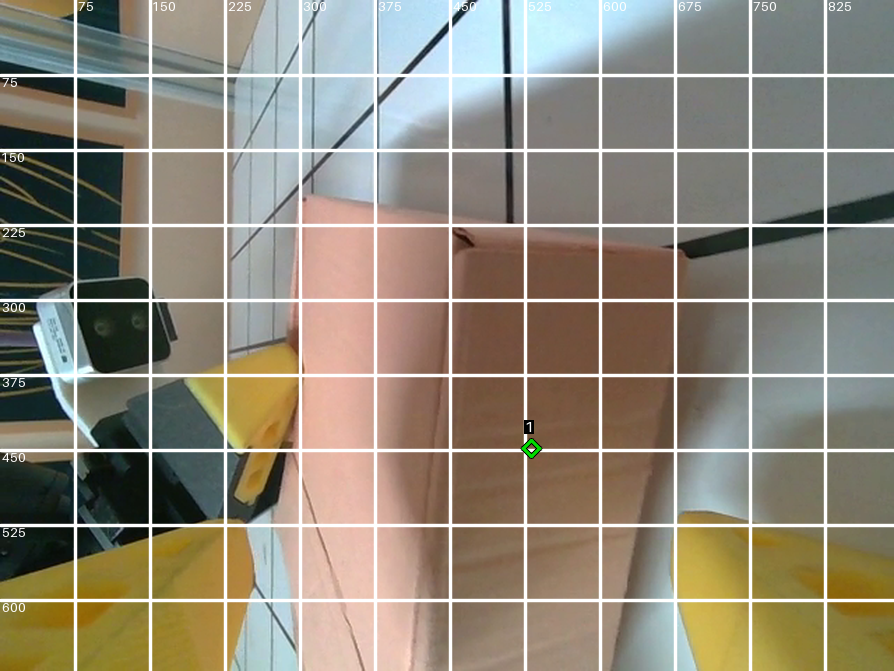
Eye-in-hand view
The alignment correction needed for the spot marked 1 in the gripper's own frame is 1.2 cm to the right and 1.6 cm up.
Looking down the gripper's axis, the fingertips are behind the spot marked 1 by 0.6 cm.
